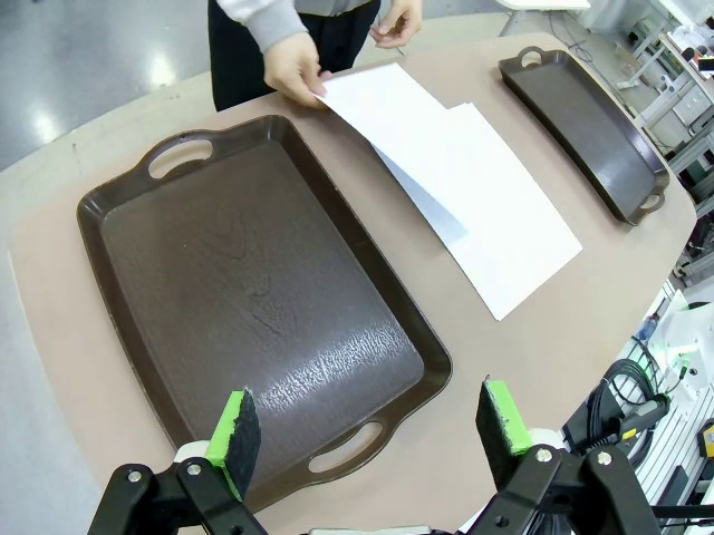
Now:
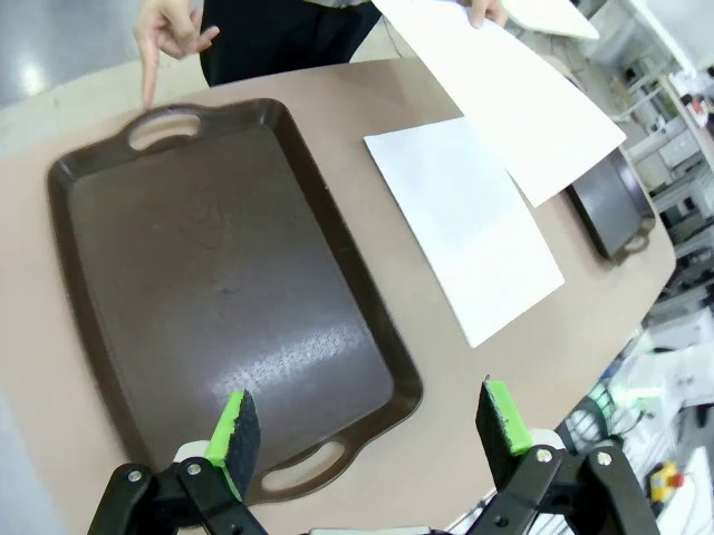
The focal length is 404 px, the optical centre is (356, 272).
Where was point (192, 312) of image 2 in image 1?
[227, 317]
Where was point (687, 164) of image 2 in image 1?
[703, 119]
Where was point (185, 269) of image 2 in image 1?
[216, 279]
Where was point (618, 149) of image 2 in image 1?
[621, 112]
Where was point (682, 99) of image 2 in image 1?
[683, 55]
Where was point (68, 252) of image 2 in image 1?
[107, 278]
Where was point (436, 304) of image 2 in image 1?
[456, 284]
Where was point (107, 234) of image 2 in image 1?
[141, 257]
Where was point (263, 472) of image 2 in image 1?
[309, 456]
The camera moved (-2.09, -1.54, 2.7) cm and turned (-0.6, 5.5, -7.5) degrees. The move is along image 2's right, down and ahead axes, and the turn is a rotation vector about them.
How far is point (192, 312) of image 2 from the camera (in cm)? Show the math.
Match in image 1: (227, 317)
Lens distortion: too large to triangulate
Depth ≈ 36.2 cm
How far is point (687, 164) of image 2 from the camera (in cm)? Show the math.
Match in image 1: (703, 119)
Lens distortion: too large to triangulate
Depth ≈ 274.5 cm
